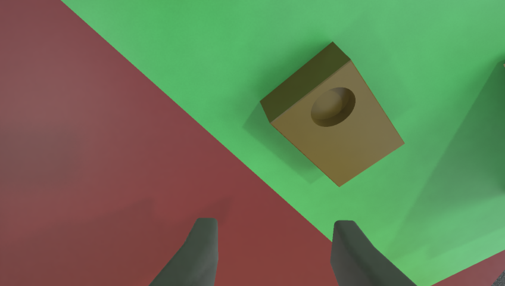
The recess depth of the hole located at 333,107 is 0.006 m.
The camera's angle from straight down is 43 deg.
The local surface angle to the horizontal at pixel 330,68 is 90 deg.
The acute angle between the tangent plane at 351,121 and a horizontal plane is 0 deg.
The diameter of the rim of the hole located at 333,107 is 0.023 m.
